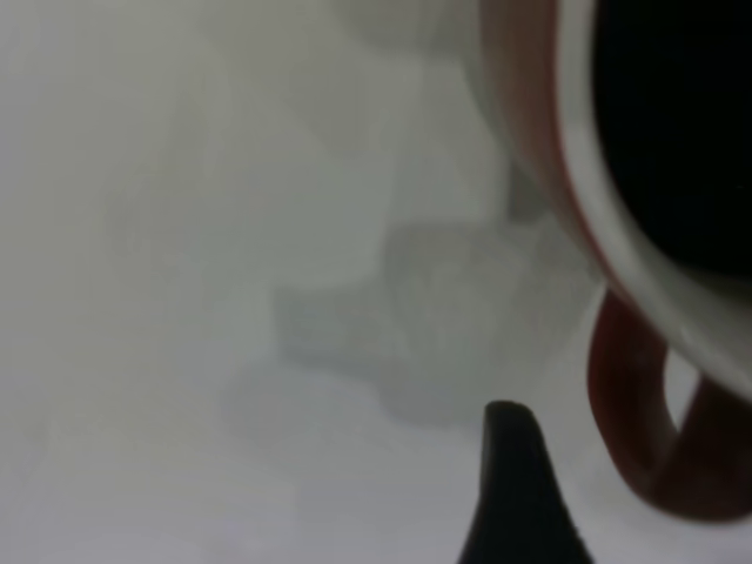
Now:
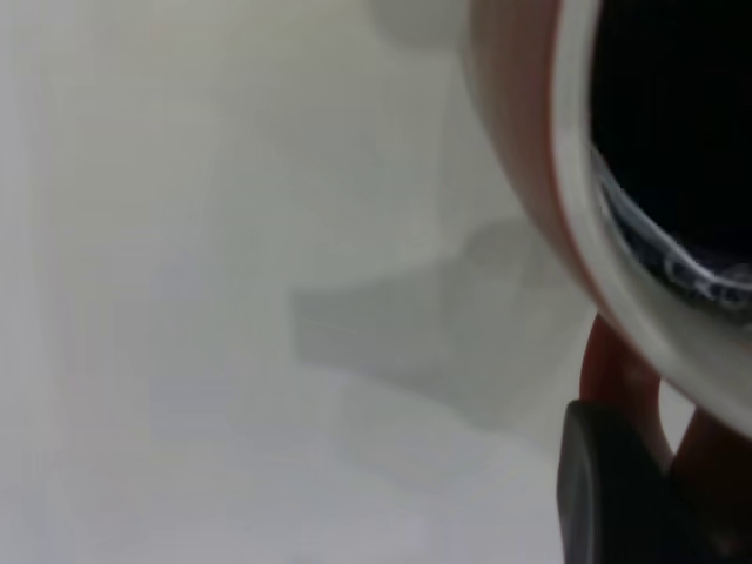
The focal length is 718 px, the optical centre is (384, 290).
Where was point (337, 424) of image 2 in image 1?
[385, 145]
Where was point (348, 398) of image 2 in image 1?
[408, 111]
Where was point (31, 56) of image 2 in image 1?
out of view
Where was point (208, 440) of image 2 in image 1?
[222, 141]
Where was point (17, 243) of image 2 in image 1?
out of view
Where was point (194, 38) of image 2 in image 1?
out of view
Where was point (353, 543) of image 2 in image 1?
[363, 306]
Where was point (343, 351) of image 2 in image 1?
[419, 43]
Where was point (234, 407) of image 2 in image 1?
[264, 100]
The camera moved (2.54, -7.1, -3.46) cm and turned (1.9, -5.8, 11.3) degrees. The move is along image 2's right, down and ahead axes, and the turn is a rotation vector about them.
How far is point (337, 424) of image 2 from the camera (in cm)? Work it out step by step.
Match in image 1: (385, 145)
Lens distortion: small
Corrected for the turn = (385, 145) rotated by (-1.9, 5.8, -11.3) degrees = (431, 165)
Parallax in y = 165 - 424 = -259 px
Pixels from centre = 165 - 290 = -125 px
Depth = (focal length * move down - pixels from centre * move ahead) / parallax = (718 * (-7.1) - (-125) * (-3.46)) / (-259) = (-5097.8 - 432.5) / (-259) = -5530.3 / (-259) = 21.4 cm
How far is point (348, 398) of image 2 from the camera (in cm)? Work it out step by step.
Match in image 1: (408, 111)
Lens distortion: small
Corrected for the turn = (408, 111) rotated by (-1.9, 5.8, -11.3) degrees = (447, 127)
Parallax in y = 127 - 398 = -271 px
Pixels from centre = 127 - 290 = -163 px
Depth = (focal length * move down - pixels from centre * move ahead) / parallax = (718 * (-7.1) - (-163) * (-3.46)) / (-271) = (-5097.8 - 563.98) / (-271) = -5661.78 / (-271) = 20.9 cm
